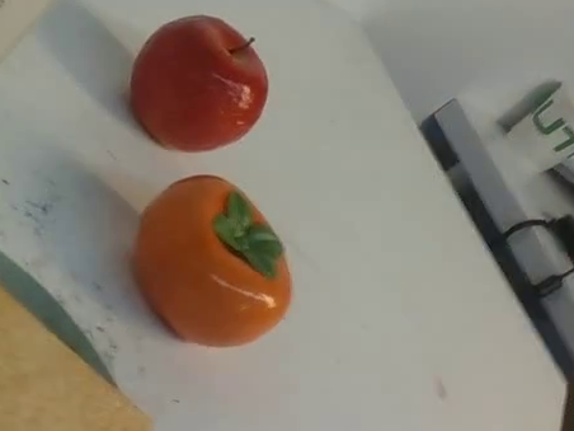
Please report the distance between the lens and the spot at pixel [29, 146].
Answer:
roughly 58.6 cm
